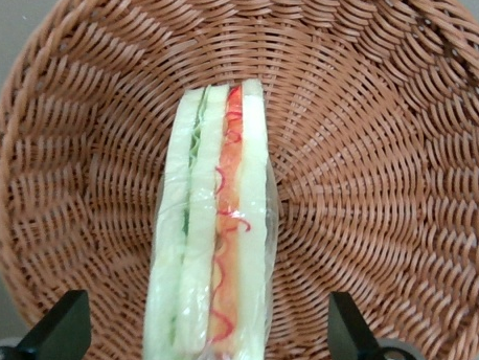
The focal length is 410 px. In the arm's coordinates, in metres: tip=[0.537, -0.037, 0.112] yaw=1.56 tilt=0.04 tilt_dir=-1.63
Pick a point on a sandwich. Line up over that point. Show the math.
Sandwich: at (213, 246)
Spot straight below the gripper: (212, 297)
Offset right in the image ≈ 0.000 m
Offset up in the image ≈ 0.018 m
Image right, in the arm's axes = (cos(yaw), sin(yaw)) = (cos(1.56), sin(1.56)) = (0.011, 1.000)
Image up, in the arm's axes = (-sin(yaw), cos(yaw)) = (-1.000, 0.011)
Move = offset right · image right + offset up · image up = 0.000 · (0.011, 1.000) + 0.018 · (-1.000, 0.011) = (-0.018, 0.000) m
Goal = tip + move = (0.537, -0.037) + (-0.018, 0.000) = (0.519, -0.037) m
Distance to move = √((-0.018)² + 0.000²) = 0.018 m
Lined up to begin with (within 0.02 m)? 0.018 < 0.02, so yes
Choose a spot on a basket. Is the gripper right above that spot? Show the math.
Basket: at (396, 120)
Spot straight below the gripper: (212, 297)
Offset right in the image ≈ 0.102 m
Offset up in the image ≈ 0.065 m
Image right, in the arm's axes = (cos(yaw), sin(yaw)) = (cos(1.56), sin(1.56)) = (0.011, 1.000)
Image up, in the arm's axes = (-sin(yaw), cos(yaw)) = (-1.000, 0.011)
Move = offset right · image right + offset up · image up = 0.102 · (0.011, 1.000) + 0.065 · (-1.000, 0.011) = (-0.064, 0.103) m
Goal = tip + move = (0.537, -0.037) + (-0.064, 0.103) = (0.473, 0.066) m
Distance to move = √((-0.064)² + 0.103²) = 0.121 m
Lined up (within 0.02 m)? 0.121 ≥ 0.02, so no
